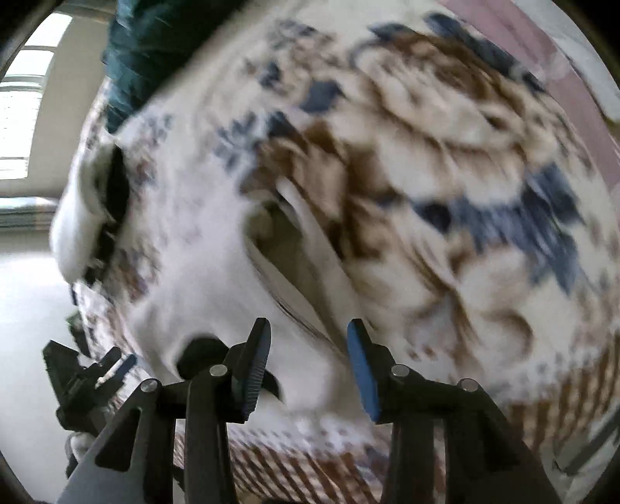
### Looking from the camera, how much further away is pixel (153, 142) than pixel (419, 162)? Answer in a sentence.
Relative to the camera, pixel (153, 142) is deeper than pixel (419, 162) by 6 inches.

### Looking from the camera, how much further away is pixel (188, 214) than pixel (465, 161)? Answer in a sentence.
Relative to the camera, pixel (188, 214) is deeper than pixel (465, 161) by 5 inches.

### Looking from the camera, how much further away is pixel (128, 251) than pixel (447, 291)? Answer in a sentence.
Relative to the camera, pixel (128, 251) is deeper than pixel (447, 291) by 9 inches.

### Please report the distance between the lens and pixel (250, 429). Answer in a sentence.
The scene depth at pixel (250, 429) is 10 inches.

